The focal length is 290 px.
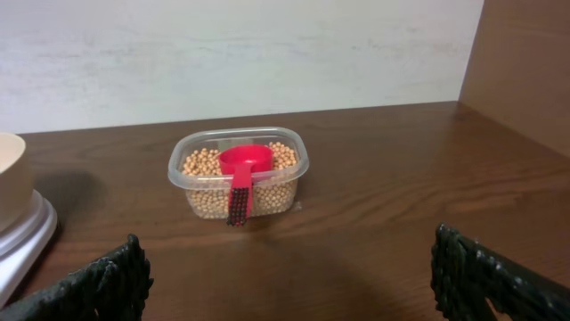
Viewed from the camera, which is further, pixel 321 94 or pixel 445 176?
pixel 321 94

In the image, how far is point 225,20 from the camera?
0.52 m

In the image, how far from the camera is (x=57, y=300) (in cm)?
6.5

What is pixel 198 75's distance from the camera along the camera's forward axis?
0.56 m

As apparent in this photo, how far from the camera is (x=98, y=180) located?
418 millimetres

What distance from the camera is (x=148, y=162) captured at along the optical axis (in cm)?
45.9

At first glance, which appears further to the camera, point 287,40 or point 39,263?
point 287,40

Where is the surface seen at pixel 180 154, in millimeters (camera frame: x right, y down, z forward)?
(-122, -5, 346)

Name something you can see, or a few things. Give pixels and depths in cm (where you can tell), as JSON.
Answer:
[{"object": "scoop", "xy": [242, 165], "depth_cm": 31.5}, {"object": "beans", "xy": [200, 165], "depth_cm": 35.8}, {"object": "bowl", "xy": [10, 179]}, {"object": "tub", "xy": [268, 204], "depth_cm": 33.6}]

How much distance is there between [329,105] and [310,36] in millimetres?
153

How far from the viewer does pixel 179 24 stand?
20.02 inches

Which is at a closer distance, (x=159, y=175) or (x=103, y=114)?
(x=159, y=175)

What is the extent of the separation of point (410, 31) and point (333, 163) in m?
0.36

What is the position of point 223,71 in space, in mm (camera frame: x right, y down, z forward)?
(-114, -170, 563)

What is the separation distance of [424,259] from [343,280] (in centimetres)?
9.0

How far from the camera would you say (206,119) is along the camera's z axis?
1.979ft

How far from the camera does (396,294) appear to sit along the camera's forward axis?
0.854ft

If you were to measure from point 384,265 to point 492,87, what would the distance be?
532 mm
